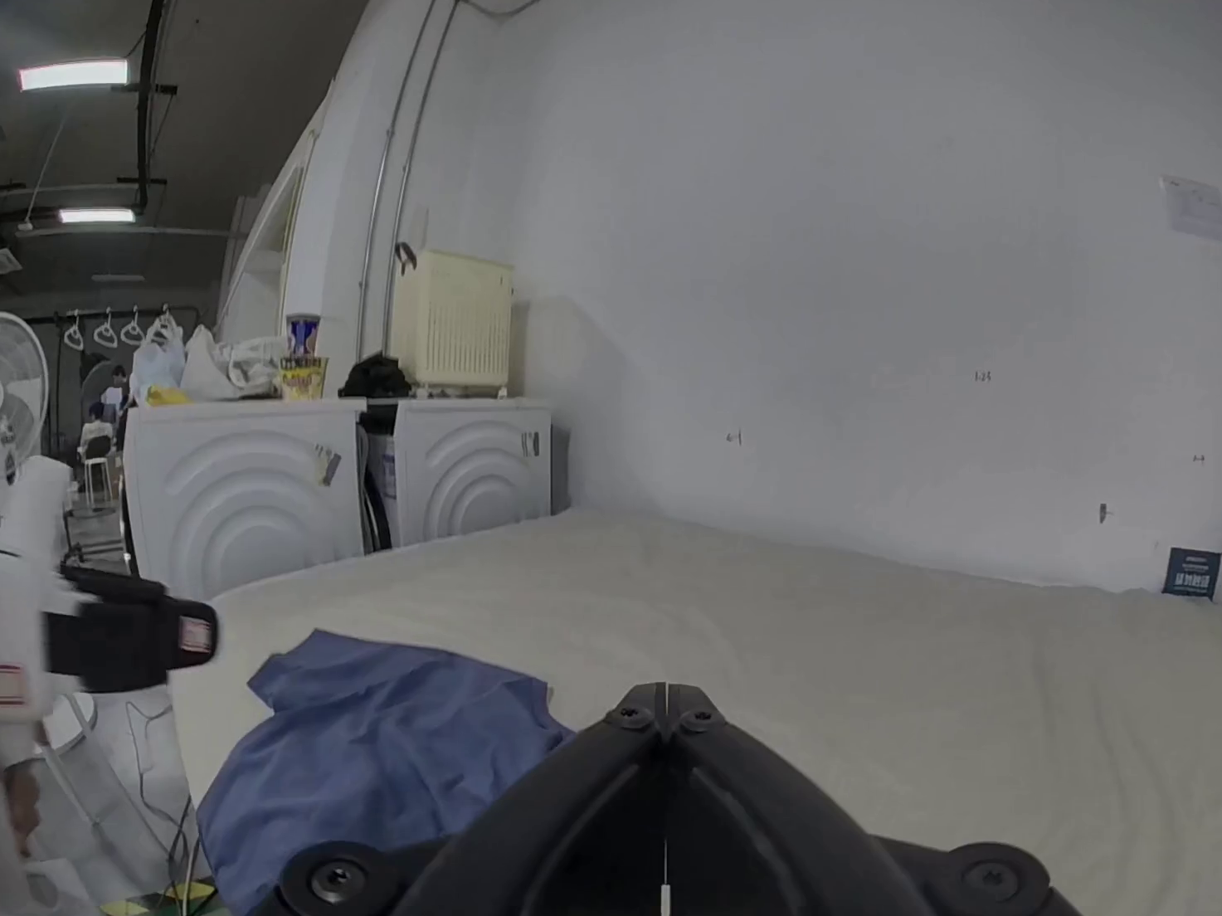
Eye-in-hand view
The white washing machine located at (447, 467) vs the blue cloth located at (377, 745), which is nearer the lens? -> the blue cloth
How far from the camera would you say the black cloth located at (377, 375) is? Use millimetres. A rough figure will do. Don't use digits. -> one thousand two hundred twenty-five millimetres
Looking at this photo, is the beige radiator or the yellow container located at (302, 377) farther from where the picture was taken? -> the beige radiator
